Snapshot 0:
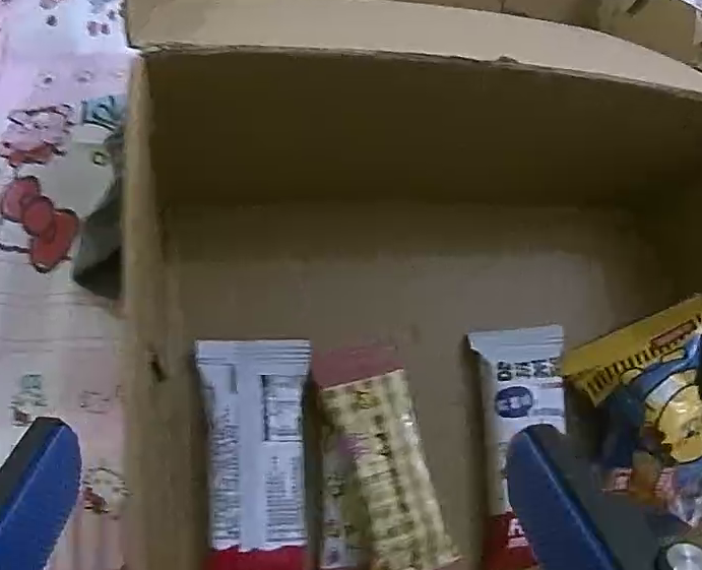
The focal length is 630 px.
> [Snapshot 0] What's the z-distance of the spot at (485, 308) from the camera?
~11.3 inches
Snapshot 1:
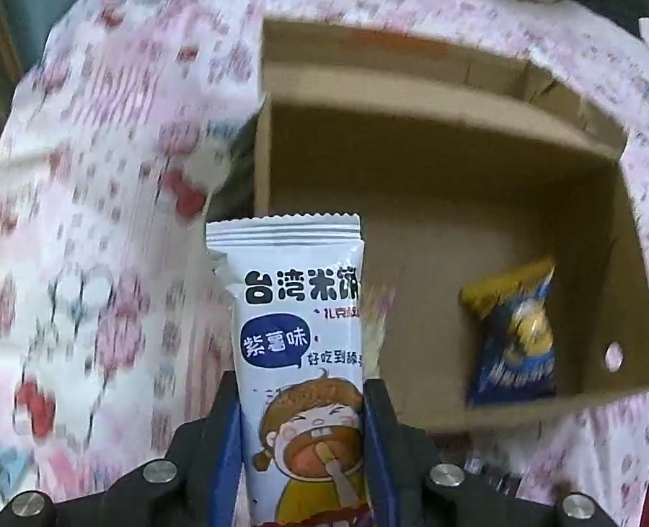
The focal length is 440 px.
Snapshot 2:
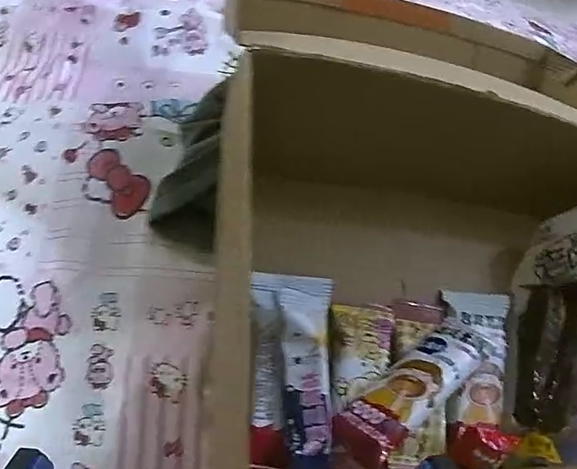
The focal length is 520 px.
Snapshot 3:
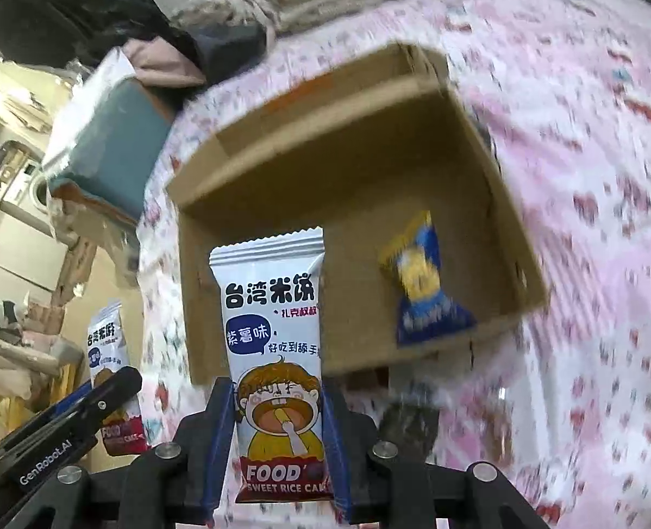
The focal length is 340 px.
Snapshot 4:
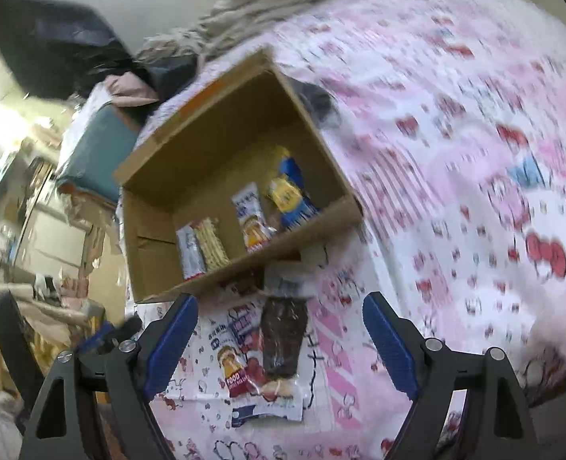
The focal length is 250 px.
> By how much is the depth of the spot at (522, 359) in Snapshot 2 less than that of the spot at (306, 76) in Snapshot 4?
4.6 inches
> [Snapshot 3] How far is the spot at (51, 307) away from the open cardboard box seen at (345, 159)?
~96.2 inches
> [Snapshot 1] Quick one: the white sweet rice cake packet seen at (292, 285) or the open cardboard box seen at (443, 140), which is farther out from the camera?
the open cardboard box
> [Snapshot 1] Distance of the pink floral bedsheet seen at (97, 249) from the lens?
~12.7 inches
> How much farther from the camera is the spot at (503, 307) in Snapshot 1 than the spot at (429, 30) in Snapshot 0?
3.5 inches
